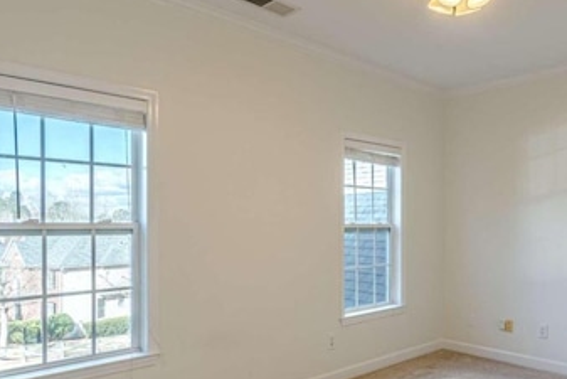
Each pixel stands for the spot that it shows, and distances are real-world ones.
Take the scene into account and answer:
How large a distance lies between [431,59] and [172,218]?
8.30 feet

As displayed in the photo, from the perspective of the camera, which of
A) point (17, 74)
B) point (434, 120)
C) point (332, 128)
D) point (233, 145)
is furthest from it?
point (434, 120)

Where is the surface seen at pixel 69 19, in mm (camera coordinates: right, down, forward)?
(-1106, -892, 2997)

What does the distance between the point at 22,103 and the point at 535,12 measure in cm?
306

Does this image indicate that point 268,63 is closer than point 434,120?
Yes

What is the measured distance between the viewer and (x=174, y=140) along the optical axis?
10.8ft

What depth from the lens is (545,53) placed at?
3900 mm

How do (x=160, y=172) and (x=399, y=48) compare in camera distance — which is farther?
(x=399, y=48)

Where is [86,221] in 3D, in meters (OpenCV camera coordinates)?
(-1.08, 0.19, 3.05)

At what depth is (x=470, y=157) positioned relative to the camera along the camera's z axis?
16.2 ft

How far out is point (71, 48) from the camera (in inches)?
118

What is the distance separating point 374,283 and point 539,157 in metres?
1.92

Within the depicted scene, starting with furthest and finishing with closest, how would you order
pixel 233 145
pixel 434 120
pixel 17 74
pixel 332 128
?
1. pixel 434 120
2. pixel 332 128
3. pixel 233 145
4. pixel 17 74

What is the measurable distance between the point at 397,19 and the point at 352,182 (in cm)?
149

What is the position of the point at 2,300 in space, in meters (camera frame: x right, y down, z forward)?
(-1.38, 0.57, 2.76)

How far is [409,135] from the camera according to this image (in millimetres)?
4857

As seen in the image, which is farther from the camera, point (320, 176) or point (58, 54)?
point (320, 176)

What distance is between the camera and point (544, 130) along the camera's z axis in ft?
14.2

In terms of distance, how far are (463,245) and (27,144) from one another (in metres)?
3.85

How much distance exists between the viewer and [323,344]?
4033 millimetres

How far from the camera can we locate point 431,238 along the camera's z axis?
5.01 meters

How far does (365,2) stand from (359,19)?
28 cm

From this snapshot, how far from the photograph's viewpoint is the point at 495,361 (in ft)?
14.8
